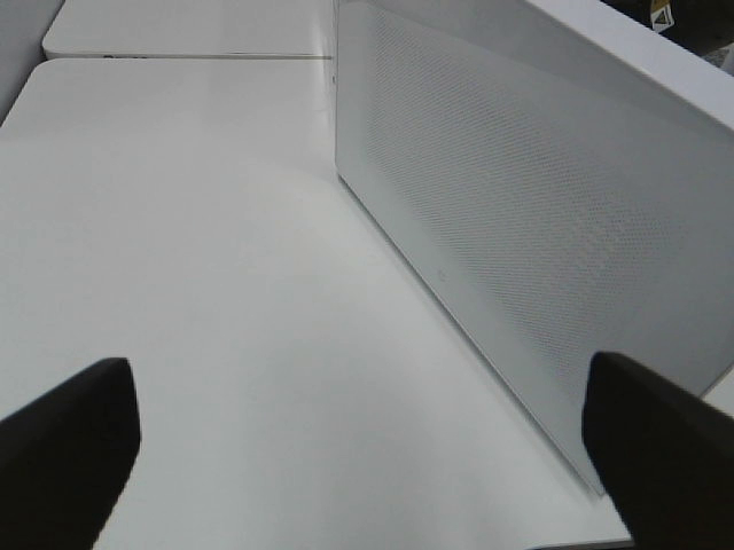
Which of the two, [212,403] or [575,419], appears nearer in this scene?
[575,419]

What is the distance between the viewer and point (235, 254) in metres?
0.466

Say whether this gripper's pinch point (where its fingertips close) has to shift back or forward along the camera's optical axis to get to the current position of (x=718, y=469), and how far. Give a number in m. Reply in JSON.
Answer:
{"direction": "back", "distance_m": 0.040}

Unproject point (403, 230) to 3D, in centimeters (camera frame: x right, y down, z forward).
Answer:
(3.1, -1.5, 45.3)

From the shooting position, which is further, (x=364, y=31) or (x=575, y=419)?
(x=364, y=31)

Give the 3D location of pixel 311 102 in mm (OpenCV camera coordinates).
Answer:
(-58, -160, 614)

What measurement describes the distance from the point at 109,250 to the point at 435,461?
0.307m

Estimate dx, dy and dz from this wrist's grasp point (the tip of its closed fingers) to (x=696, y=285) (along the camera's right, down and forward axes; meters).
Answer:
(0.132, -0.017, 0.106)

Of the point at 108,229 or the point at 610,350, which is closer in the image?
the point at 610,350

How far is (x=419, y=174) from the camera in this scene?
1.289 feet

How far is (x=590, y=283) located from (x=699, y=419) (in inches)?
7.85

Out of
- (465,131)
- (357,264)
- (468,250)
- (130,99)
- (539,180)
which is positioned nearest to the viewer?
(539,180)

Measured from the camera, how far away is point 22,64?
644mm

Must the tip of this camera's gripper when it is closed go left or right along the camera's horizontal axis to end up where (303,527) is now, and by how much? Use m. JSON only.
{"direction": "left", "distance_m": 0.035}

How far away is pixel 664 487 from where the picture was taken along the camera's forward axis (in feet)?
0.312

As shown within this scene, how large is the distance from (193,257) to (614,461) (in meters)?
0.402

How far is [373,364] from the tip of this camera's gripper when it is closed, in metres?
0.282

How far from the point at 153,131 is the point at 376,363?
1.143ft

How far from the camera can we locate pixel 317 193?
517 millimetres

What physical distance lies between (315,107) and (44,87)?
301 mm

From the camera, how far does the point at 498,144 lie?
30.5cm

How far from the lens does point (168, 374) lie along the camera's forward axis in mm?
392

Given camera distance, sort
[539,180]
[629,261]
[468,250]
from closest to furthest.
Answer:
[629,261], [539,180], [468,250]

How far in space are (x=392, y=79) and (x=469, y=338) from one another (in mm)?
192

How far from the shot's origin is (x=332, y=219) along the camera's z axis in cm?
49.5

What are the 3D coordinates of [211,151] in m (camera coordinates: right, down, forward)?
(-0.150, -0.096, 0.556)

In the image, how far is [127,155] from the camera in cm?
55.1
